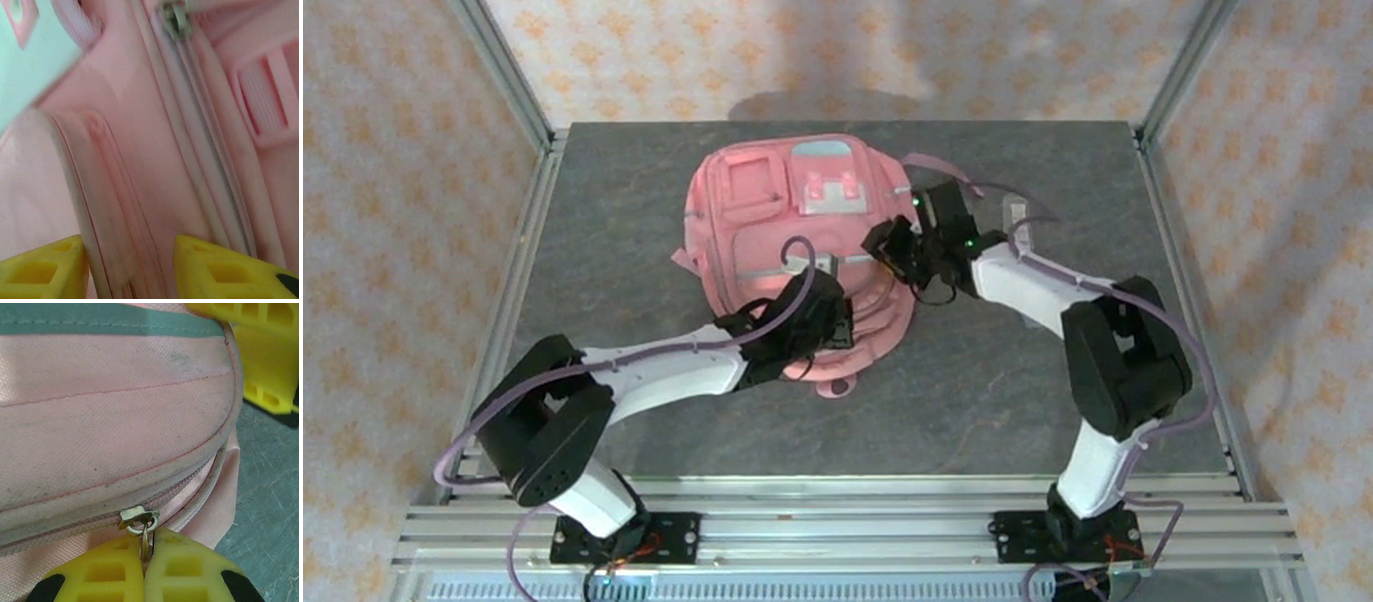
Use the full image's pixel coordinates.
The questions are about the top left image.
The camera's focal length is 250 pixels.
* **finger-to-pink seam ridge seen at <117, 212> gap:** 0.6 inches
